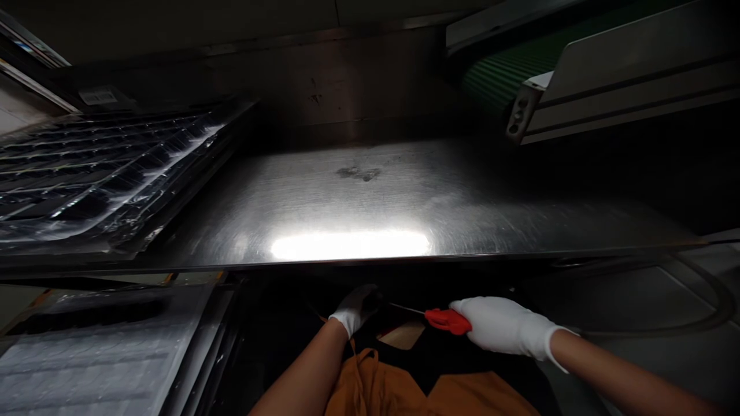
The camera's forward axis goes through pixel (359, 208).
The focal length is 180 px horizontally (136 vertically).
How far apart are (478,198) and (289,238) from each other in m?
0.307

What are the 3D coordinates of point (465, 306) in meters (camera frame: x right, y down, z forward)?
(0.170, 0.207, 0.294)

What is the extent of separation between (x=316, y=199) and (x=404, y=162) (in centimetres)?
21.0

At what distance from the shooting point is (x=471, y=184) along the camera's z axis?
0.323 m

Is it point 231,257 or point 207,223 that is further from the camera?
point 207,223

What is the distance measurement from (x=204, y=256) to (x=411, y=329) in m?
0.469

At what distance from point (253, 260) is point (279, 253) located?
40 millimetres

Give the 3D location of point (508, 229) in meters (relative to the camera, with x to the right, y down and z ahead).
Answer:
(0.203, 0.037, 0.249)

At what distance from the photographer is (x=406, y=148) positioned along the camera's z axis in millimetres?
425

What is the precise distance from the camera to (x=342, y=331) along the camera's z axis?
0.343 m

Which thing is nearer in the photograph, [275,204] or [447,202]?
[447,202]

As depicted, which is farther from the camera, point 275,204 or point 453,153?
point 453,153

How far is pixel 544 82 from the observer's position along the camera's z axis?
0.182m

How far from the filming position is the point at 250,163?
45.6cm

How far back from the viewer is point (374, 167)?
38.5cm

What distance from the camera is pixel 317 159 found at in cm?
43.3

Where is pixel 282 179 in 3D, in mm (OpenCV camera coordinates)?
(-162, -84, 389)

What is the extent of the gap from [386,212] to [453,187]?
13.5 cm

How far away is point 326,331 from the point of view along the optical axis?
0.336 metres

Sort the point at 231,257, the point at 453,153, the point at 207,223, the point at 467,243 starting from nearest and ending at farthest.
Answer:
the point at 467,243
the point at 231,257
the point at 207,223
the point at 453,153

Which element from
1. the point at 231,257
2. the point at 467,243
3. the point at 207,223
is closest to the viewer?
the point at 467,243

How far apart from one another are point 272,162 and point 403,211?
0.355 meters

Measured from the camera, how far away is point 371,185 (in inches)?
13.52
